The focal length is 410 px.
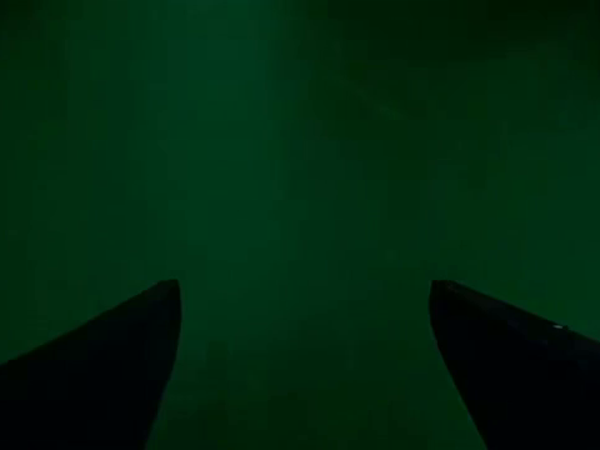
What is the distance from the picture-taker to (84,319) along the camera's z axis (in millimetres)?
157

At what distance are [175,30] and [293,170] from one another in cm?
10.4

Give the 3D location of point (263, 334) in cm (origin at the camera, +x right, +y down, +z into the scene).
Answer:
(-1.5, 4.4, 16.1)

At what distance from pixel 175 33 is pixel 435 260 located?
0.570 ft

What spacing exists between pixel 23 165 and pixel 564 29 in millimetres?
286

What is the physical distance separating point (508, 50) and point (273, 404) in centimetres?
21.1

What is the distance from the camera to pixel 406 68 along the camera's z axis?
0.700 ft

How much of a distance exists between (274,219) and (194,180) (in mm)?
41

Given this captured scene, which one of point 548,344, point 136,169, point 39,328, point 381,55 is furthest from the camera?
point 381,55

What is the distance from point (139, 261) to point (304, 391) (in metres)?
0.085

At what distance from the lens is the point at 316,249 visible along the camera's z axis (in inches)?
6.90

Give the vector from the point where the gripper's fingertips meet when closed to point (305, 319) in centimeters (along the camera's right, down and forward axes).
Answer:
(0.0, 1.9, 5.5)

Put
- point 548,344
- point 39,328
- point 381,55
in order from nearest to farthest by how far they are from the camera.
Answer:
point 548,344
point 39,328
point 381,55

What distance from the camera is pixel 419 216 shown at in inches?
7.25

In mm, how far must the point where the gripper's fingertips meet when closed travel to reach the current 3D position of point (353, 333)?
63

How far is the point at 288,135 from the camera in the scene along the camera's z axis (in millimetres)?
194

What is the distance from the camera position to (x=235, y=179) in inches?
7.24

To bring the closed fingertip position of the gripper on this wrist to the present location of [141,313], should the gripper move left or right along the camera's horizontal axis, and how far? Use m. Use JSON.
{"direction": "left", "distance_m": 0.035}

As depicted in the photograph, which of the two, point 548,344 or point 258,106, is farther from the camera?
point 258,106

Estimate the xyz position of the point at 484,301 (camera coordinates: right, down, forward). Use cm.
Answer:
(4.1, 1.7, 9.3)

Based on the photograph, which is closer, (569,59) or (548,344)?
(548,344)

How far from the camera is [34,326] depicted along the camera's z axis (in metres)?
0.154

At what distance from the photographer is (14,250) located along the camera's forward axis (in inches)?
6.47

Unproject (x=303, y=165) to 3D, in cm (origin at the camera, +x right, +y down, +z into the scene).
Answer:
(0.1, -2.7, 18.9)

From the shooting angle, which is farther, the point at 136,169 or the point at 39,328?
the point at 136,169

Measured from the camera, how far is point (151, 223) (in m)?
0.173

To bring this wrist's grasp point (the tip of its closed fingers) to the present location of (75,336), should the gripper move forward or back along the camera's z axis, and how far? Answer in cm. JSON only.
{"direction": "back", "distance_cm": 4.0}
